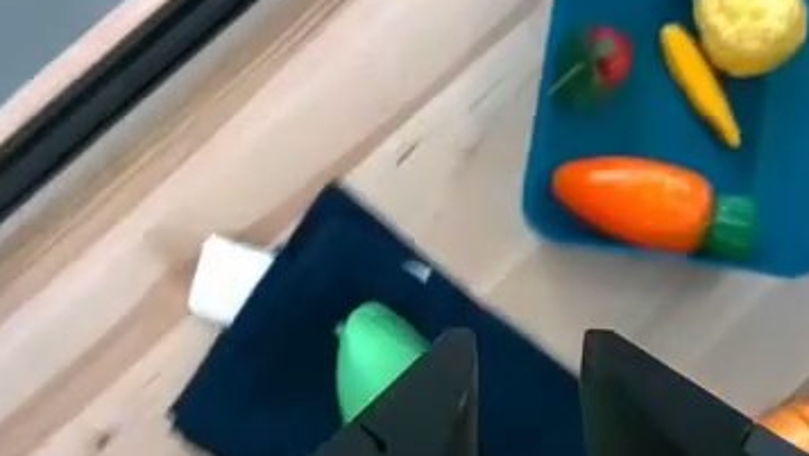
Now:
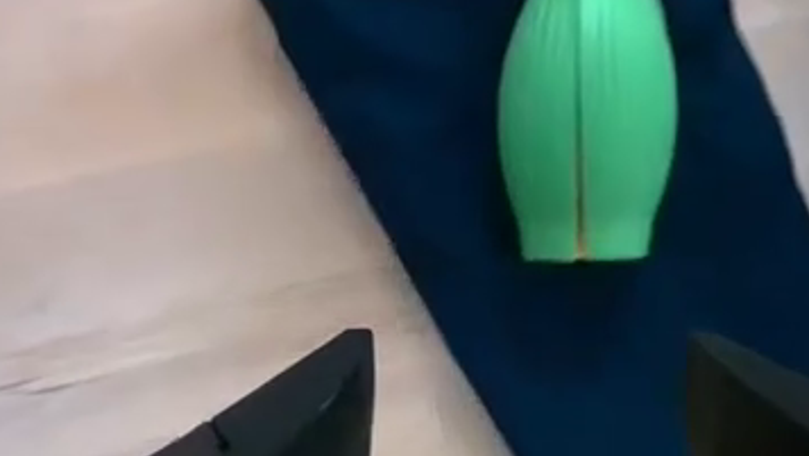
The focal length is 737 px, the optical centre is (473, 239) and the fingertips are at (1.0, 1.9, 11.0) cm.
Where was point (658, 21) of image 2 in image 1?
[414, 340]
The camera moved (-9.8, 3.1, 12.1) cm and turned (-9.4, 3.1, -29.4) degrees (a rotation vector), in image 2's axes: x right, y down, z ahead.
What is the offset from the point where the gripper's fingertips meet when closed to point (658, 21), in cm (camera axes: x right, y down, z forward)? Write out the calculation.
Same point in image 1: (414, 340)
Lens distortion: small
Without the rotation = (414, 340) rotated by (9.4, -3.1, 29.4) degrees = (364, 172)
Disparity in x = 364 − 658 = -294 px
Pixels from centre = 364 − 473 = -109 px
Depth = (focal length × move right − pixels from centre × move ahead) / disparity = (737 × (-9.8) − (-109) × 12.1) / (-294) = (-7222.6 − (-1318.9)) / (-294) = -5903.7 / (-294) = 20.1 cm
Right of the camera = (x − centre x) × depth / focal length = (658 − 473) × 20.1 / 737 = 5.0 cm
Down from the camera = (y − centre y) × depth / focal length = (21 − 239) × 20.1 / 737 = -5.9 cm
From the fingertips = (right, down, depth) − fingertips = (5.0, -5.9, 20.1) − (1.0, 1.9, 11.0) = (4.0, -7.8, 9.1) cm
Would the fingertips close on that exact spot? no
